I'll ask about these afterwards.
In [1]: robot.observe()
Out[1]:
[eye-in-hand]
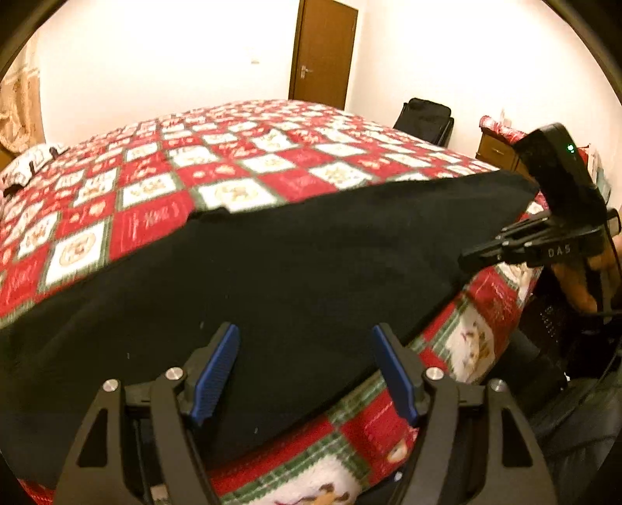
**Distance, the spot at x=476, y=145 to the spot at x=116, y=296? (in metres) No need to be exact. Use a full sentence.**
The segment joining the spot at x=476, y=145 and the spot at x=116, y=296 has a length of 2.56 metres.

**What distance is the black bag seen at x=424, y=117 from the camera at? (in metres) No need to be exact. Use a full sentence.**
From where the picture was taken, the black bag seen at x=424, y=117 is about 1.83 metres away.

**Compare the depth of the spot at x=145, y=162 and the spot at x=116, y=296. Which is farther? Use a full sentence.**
Of the spot at x=145, y=162 and the spot at x=116, y=296, the camera is farther from the spot at x=145, y=162.

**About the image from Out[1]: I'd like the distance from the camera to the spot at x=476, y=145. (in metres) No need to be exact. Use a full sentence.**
Seen from the camera, the spot at x=476, y=145 lies at a depth of 1.60 metres.

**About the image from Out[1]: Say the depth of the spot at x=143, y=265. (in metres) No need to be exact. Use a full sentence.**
The spot at x=143, y=265 appears at a camera distance of 0.15 metres.

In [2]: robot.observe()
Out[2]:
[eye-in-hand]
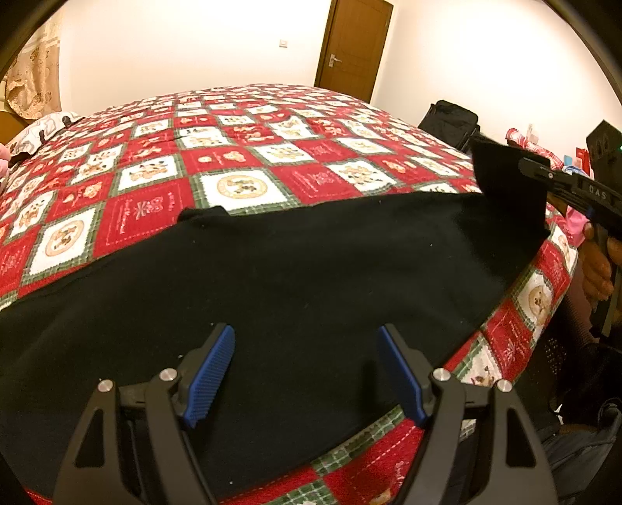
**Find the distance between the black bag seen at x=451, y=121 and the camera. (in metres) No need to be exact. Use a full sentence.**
The depth at the black bag seen at x=451, y=121 is 1.67 metres.

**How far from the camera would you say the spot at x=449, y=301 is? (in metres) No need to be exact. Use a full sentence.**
The z-distance from the camera to the spot at x=449, y=301 is 0.16 metres.

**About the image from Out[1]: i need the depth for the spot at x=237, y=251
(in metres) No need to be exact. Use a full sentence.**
Seen from the camera, the spot at x=237, y=251 lies at a depth of 0.16 metres.

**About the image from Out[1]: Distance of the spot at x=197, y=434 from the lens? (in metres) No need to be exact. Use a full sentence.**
The spot at x=197, y=434 appears at a camera distance of 0.08 metres.

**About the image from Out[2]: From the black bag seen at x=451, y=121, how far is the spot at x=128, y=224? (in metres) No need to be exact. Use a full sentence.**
The distance from the black bag seen at x=451, y=121 to the spot at x=128, y=224 is 2.58 metres.

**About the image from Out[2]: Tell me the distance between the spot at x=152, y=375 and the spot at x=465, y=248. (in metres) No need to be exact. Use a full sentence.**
The distance from the spot at x=152, y=375 to the spot at x=465, y=248 is 0.28 metres.

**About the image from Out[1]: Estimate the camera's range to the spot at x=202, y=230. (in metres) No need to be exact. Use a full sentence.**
Measured from the camera, the spot at x=202, y=230 is 0.17 metres away.

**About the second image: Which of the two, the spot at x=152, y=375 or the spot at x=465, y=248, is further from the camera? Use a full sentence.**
Ranking the spot at x=152, y=375 and the spot at x=465, y=248 by depth, the farther comes out as the spot at x=465, y=248.

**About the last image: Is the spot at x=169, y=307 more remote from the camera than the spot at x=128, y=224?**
Nope

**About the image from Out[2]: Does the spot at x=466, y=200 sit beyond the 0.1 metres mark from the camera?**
Yep

